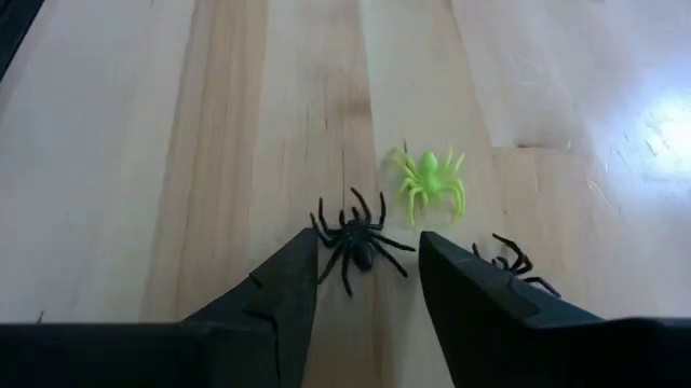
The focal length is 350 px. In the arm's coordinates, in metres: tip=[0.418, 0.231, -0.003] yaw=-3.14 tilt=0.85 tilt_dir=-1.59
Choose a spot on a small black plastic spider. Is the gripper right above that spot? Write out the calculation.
Small black plastic spider: pixel (356, 239)
Spot straight below the gripper: (376, 253)
Gap right in the picture: about -0.007 m
Gap up in the picture: about 0.004 m
Picture right, in the arm's axes = (cos(yaw), sin(yaw)) = (cos(-3.14), sin(-3.14)) = (-1.000, -0.002)
Picture up, in the arm's axes = (-sin(yaw), cos(yaw)) = (0.002, -1.000)
Move = gap right * picture right + gap up * picture up = -0.007 * (-1.000, -0.002) + 0.004 * (0.002, -1.000) = (0.007, -0.004) m
Goal = tip + move = (0.418, 0.231) + (0.007, -0.004) = (0.425, 0.227) m
Distance to move = sqrt(0.007^2 + (-0.004)^2) = 0.008 m
Lined up (within 0.02 m)? 0.008 < 0.02, so yes
